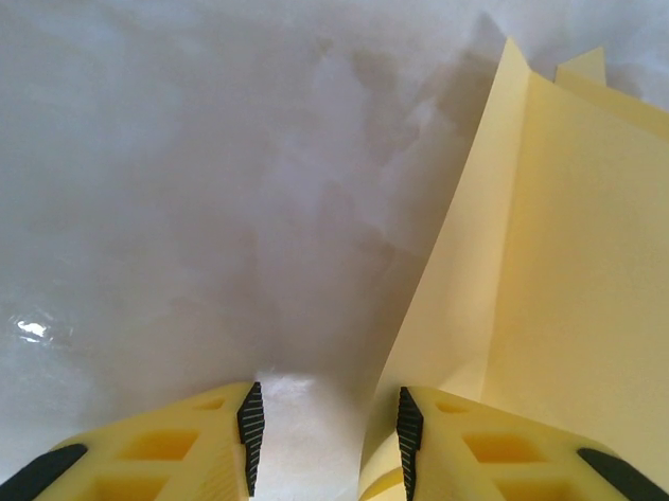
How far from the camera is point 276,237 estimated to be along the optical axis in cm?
8.5

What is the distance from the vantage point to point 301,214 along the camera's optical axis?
8.5cm

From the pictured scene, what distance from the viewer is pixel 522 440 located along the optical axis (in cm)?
6.9

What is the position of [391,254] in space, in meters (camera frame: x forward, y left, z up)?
(0.094, -0.013, -0.001)

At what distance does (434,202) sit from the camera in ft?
0.307

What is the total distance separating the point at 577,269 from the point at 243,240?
7.2cm

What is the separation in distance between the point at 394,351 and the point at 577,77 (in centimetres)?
7.6

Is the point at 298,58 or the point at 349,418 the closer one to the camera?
the point at 298,58

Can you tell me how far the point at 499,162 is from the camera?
96mm

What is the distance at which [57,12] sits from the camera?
0.207 feet

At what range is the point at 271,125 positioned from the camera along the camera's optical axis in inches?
3.07

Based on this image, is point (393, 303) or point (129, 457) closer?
point (129, 457)

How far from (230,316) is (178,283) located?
0.013 meters

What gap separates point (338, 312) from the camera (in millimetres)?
95

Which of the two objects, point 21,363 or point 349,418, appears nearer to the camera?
point 21,363

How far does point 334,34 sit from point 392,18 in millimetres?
12

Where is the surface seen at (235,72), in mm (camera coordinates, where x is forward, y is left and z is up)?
(73, 17, 31)

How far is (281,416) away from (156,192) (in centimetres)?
5.9

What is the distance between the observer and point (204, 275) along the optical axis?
0.272 feet

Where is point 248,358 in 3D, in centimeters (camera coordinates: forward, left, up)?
(9.2, 1.9, -2.4)

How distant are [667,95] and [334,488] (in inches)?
5.24
